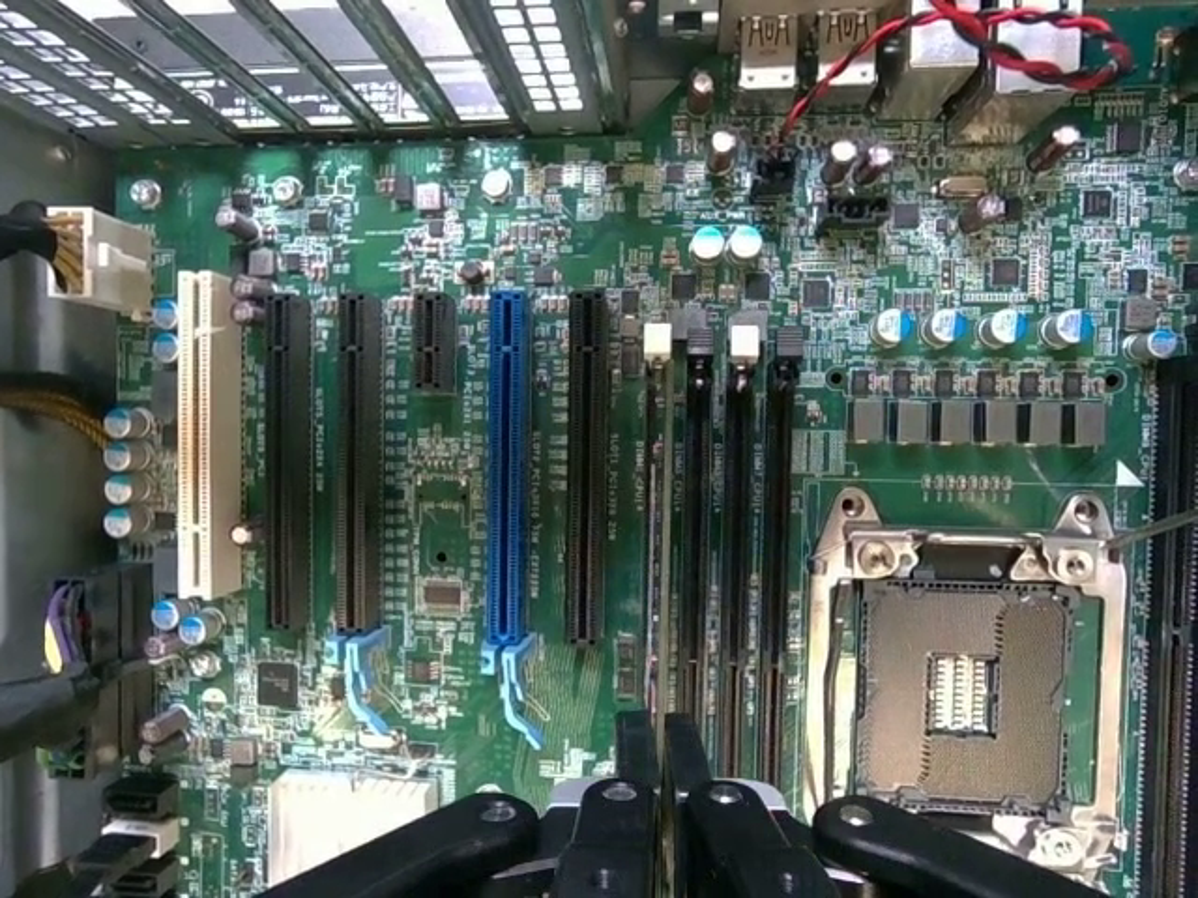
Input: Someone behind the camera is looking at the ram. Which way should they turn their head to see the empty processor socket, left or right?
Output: right
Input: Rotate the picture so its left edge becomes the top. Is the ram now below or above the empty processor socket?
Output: above
